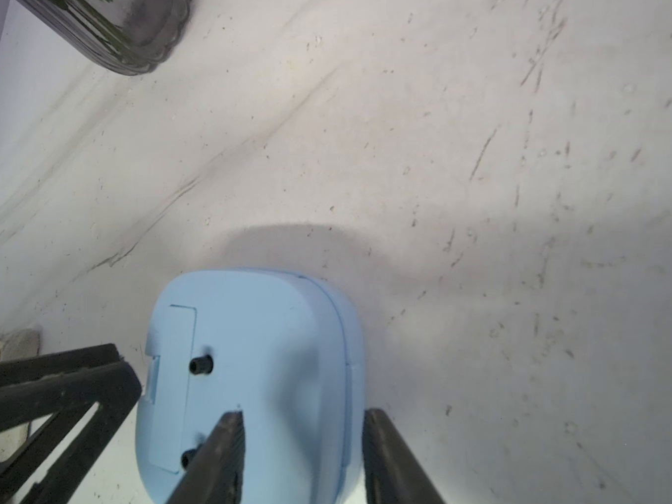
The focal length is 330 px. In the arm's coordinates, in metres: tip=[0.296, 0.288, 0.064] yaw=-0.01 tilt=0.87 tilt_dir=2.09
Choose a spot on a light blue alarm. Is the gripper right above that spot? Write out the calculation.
Light blue alarm: at (264, 326)
Going straight down, the gripper lands at: (316, 421)
Gap right in the image ≈ -0.019 m
Gap up in the image ≈ 0.026 m
Image right, in the arm's axes = (cos(yaw), sin(yaw)) = (cos(-0.01), sin(-0.01)) = (1.000, -0.010)
Image up, in the arm's axes = (-sin(yaw), cos(yaw)) = (0.010, 1.000)
Move = gap right × image right + gap up × image up = -0.019 × (1.000, -0.010) + 0.026 × (0.010, 1.000) = (-0.019, 0.026) m
New position = tip + move = (0.296, 0.288) + (-0.019, 0.026) = (0.277, 0.314) m
Length of the move = √((-0.019)² + 0.026²) = 0.032 m
Lined up (within 0.02 m)? 0.032 ≥ 0.02, so no
